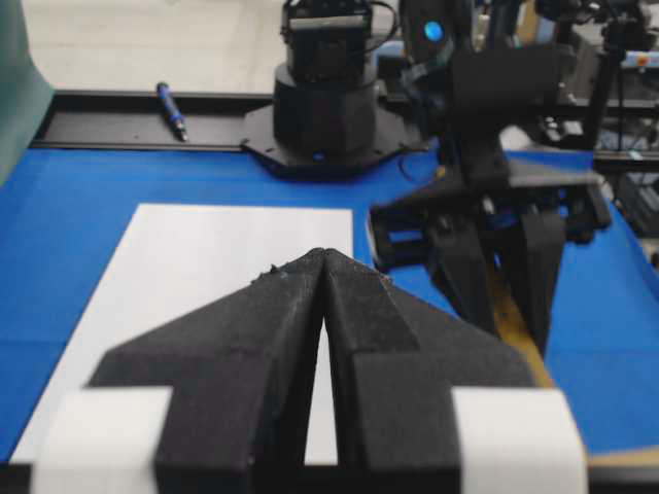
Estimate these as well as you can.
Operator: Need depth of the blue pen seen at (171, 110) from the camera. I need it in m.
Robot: Around 0.870 meters.
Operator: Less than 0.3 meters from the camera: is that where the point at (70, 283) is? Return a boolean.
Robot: False
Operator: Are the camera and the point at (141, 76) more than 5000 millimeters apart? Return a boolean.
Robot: False
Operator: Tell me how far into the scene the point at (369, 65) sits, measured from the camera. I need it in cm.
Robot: Around 72.3 centimeters.
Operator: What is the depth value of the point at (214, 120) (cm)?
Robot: Around 87.6 centimeters.
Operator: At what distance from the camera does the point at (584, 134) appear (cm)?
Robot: Around 84.9 centimeters.
